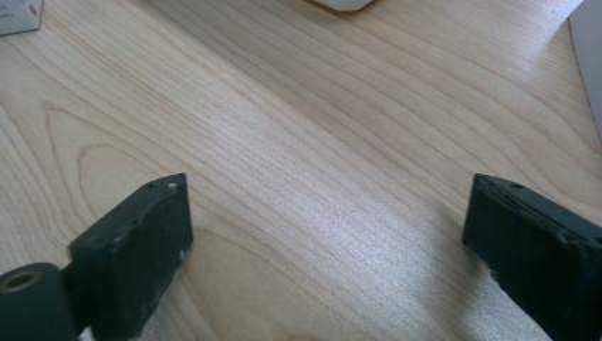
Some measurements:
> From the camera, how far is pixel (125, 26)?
14.9 cm
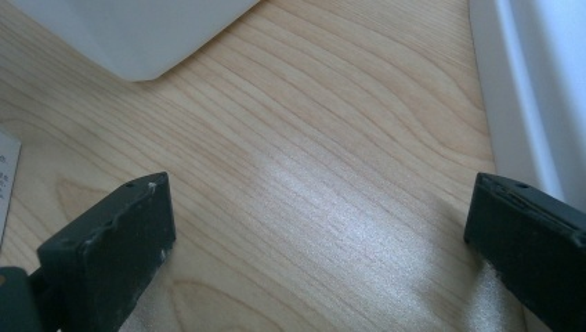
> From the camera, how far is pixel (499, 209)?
7.2 cm
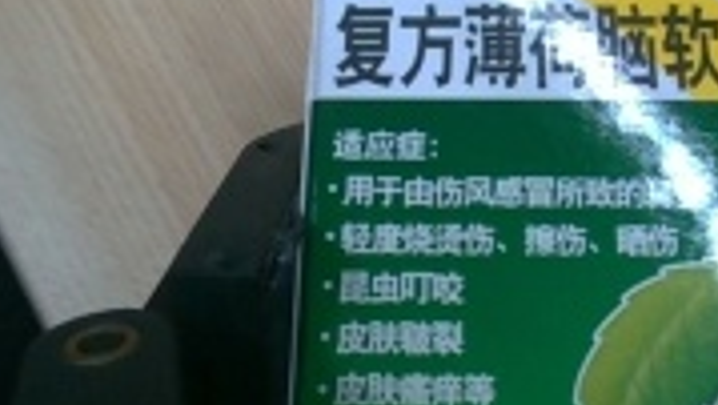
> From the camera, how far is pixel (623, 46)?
8.2 cm
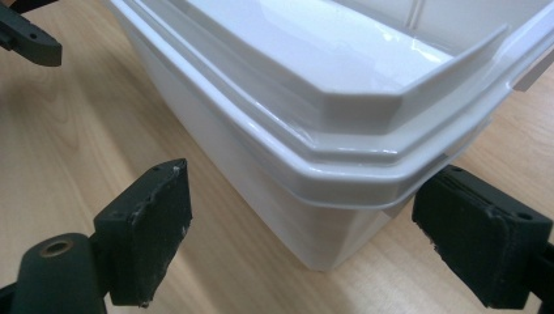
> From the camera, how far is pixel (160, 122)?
24.9 cm
